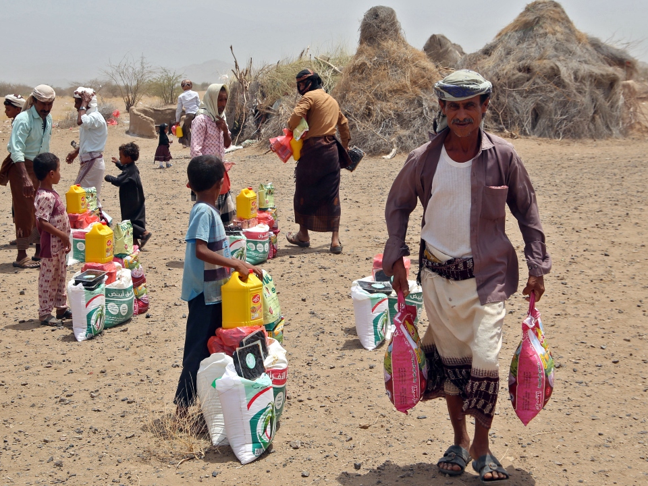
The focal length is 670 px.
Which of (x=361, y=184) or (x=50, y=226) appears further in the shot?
(x=361, y=184)

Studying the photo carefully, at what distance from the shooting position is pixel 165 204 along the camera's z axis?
10718mm

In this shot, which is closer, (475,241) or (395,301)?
(475,241)

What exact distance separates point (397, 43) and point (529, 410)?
15.5 metres

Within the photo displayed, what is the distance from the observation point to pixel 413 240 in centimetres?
798

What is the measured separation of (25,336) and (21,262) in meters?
2.29

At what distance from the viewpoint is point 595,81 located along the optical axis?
1758 centimetres

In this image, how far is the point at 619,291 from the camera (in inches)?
238

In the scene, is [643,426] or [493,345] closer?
[493,345]

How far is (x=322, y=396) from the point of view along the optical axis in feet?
13.9

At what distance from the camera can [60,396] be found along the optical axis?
4.32 metres

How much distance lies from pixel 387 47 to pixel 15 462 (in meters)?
15.2

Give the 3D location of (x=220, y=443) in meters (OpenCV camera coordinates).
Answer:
(-0.54, 1.06, 3.56)

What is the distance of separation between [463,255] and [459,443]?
3.14 ft

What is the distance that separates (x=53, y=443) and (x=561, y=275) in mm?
4801

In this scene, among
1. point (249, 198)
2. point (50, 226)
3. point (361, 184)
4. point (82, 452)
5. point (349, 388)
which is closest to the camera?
point (82, 452)

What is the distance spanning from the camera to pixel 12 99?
769 cm

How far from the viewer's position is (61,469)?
344cm

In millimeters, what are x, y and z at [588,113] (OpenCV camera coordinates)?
(6774, -3331, 17091)

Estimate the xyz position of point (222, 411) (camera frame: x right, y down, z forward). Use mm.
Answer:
(-525, 871, 3505)

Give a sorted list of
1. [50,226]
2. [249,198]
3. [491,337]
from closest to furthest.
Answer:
[491,337] < [50,226] < [249,198]

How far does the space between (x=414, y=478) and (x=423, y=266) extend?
102 centimetres

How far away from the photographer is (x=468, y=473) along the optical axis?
10.6 ft
